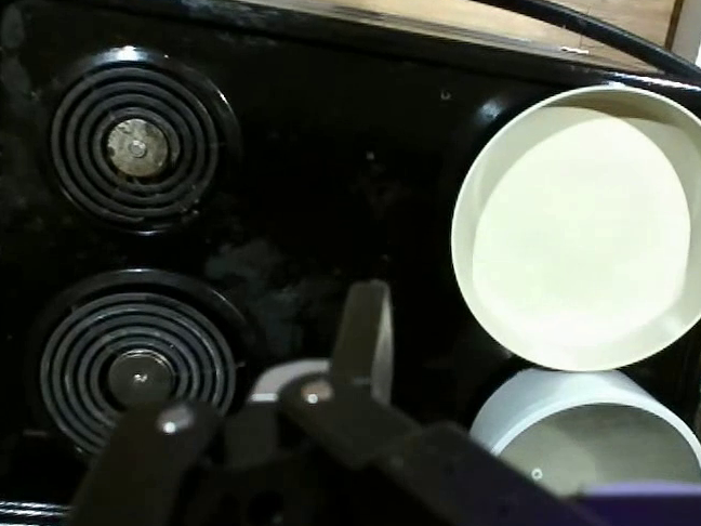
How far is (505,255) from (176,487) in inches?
27.98

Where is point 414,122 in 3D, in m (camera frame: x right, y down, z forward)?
(0.063, -0.136, 0.765)

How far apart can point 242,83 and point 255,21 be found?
0.058 meters

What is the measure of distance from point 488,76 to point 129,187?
355mm

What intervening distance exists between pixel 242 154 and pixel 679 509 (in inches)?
27.90

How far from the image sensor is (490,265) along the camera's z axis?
783mm

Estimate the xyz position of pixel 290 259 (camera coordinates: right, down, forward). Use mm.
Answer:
(-58, -4, 805)

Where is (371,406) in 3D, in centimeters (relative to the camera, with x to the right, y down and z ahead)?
(0.3, 2.0, 11.5)

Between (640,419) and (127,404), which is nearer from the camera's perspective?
(640,419)

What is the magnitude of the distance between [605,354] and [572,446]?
0.321 feet

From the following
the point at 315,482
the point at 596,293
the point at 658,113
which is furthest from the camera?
the point at 596,293

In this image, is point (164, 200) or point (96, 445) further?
point (96, 445)

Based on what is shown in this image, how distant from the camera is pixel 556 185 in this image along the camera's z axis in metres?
0.765

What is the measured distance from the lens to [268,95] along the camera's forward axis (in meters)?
0.757

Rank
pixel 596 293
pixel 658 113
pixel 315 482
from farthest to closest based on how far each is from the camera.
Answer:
1. pixel 596 293
2. pixel 658 113
3. pixel 315 482

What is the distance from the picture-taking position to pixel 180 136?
0.763m

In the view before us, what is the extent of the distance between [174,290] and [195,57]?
225 millimetres

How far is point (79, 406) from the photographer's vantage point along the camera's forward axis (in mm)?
840

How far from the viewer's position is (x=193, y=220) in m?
0.791

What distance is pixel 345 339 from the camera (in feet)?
0.446

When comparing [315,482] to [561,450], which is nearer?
[315,482]

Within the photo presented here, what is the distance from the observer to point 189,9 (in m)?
0.733

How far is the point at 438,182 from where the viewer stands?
782 millimetres
